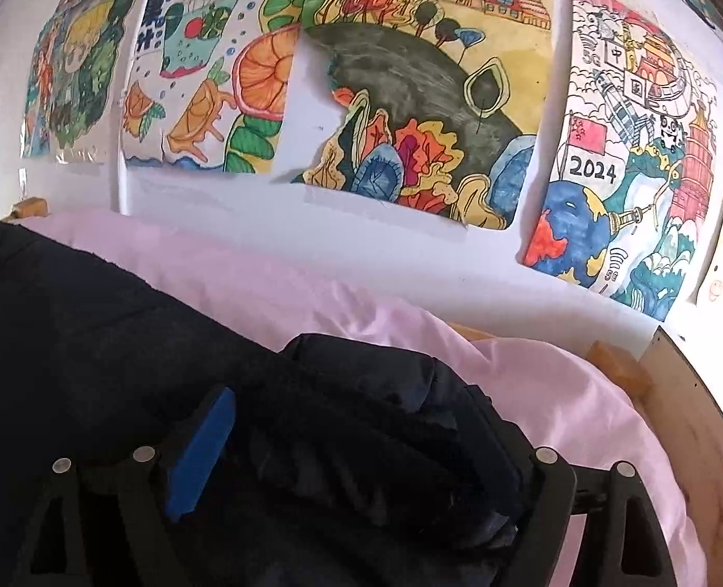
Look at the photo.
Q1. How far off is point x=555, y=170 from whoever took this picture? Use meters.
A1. 0.256

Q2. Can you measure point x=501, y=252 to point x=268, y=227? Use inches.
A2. 10.4

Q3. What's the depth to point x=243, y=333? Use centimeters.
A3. 23.8

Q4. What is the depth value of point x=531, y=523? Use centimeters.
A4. 4.5

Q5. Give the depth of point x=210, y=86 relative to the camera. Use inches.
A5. 10.9

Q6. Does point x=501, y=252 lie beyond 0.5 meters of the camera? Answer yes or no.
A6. no

